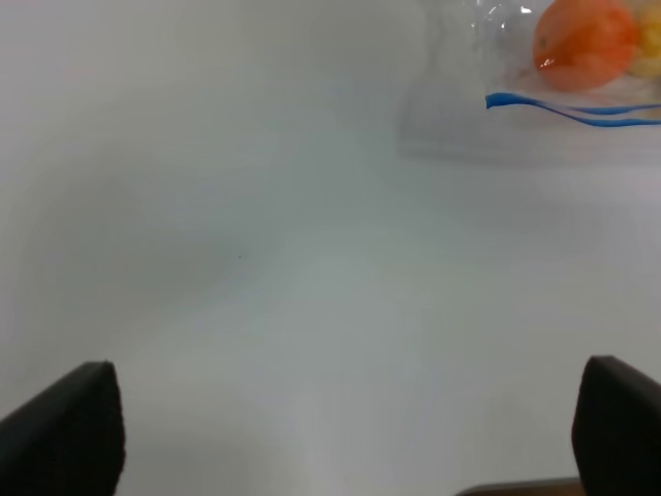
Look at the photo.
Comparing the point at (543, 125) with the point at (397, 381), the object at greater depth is the point at (543, 125).
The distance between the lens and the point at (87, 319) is 35.2 cm.
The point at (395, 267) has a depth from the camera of 37.1 cm.
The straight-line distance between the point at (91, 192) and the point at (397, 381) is 21.2 cm.
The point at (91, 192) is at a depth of 38.0 cm.
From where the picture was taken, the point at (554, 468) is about 32.4 cm away.
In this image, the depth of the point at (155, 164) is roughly 38.9 cm.
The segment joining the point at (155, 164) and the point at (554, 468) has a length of 28.3 cm.
